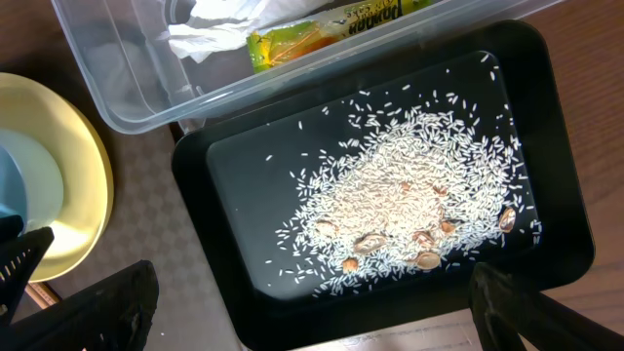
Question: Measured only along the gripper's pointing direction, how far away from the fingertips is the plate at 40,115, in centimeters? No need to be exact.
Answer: Estimated 20 cm.

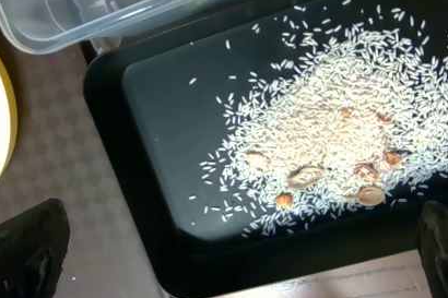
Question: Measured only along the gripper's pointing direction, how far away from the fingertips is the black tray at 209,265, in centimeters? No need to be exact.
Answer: Estimated 13 cm.

